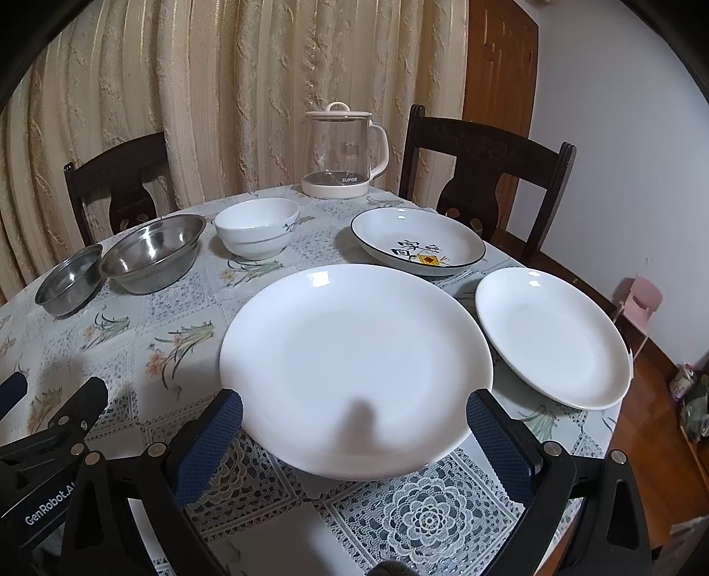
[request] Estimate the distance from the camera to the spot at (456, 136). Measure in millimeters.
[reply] about 498 mm
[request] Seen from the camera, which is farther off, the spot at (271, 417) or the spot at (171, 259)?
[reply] the spot at (171, 259)
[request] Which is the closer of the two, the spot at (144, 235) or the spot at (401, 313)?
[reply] the spot at (401, 313)
